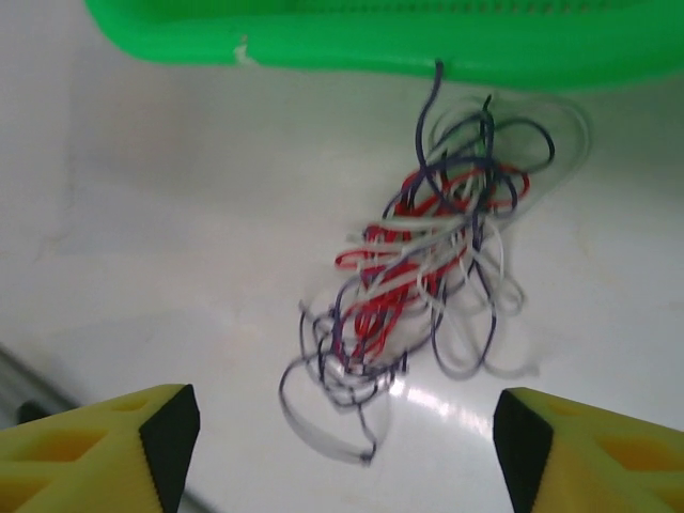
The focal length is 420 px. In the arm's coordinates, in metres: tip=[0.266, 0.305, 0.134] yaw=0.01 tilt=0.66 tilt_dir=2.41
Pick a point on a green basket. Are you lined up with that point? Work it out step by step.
Green basket: at (547, 45)
Where the gripper would land if lowered straight down: (471, 318)
Error right in the picture: about 0.038 m
Error up in the picture: about 0.081 m
Picture right, in the arm's axes = (cos(yaw), sin(yaw)) = (cos(0.01), sin(0.01)) = (1.000, 0.010)
Picture up, in the arm's axes = (-sin(yaw), cos(yaw)) = (-0.010, 1.000)
Move = error right * picture right + error up * picture up = 0.038 * (1.000, 0.010) + 0.081 * (-0.010, 1.000) = (0.037, 0.081) m
New position = tip + move = (0.266, 0.305) + (0.037, 0.081) = (0.303, 0.386) m
Distance to move = sqrt(0.037^2 + 0.081^2) = 0.089 m
Lined up (within 0.02 m)? 0.089 >= 0.02, so no
